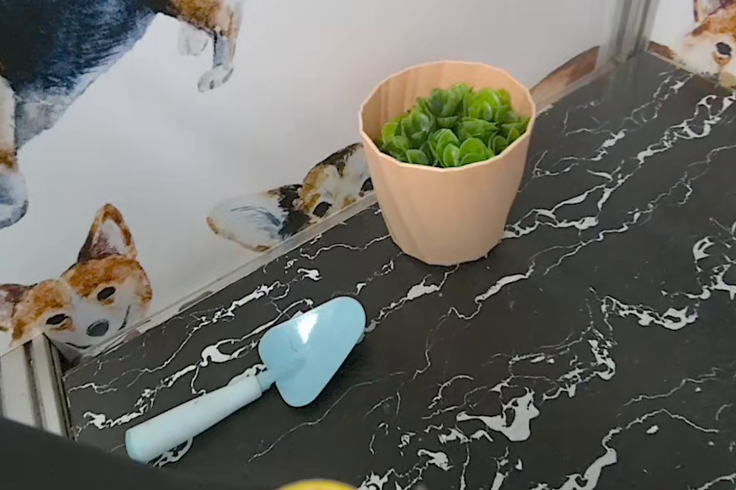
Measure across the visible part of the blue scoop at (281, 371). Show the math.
Physical size ~ 17.1 cm
Opposite edges: (174, 447), (364, 313)
Size in pixels = sqrt((364 - 174)**2 + (447 - 313)**2) = 232 px
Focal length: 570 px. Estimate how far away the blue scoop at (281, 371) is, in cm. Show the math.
Depth = focal length * physical size / size in pixels = 570 * 17.1 / 232 = 42.0 cm
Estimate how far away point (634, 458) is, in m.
0.363
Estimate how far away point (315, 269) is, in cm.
51.4
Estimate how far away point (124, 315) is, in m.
0.553
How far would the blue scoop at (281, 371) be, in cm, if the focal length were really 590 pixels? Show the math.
Depth = focal length * physical size / size in pixels = 590 * 17.1 / 232 = 43.5 cm
